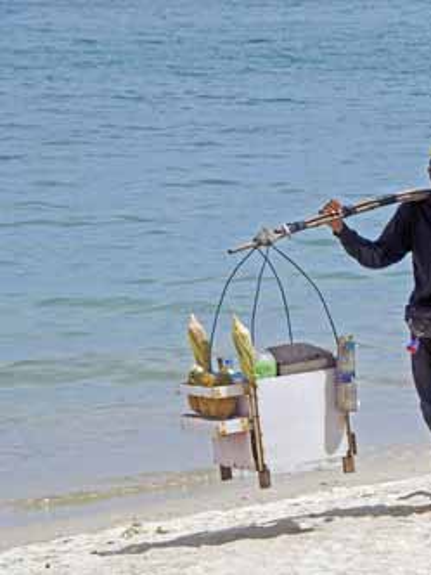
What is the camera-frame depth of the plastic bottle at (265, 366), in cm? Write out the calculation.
Edges: (265, 350), (265, 378)
Real size parallel to the image plane ≈ 10.4 cm
Size in the image = 378 - 350 = 28 px
Focal length ≈ 3510 px
Distance from the camera = focal length × real size / size in the image = 3510 × 10.4 / 28 = 1303.7 cm
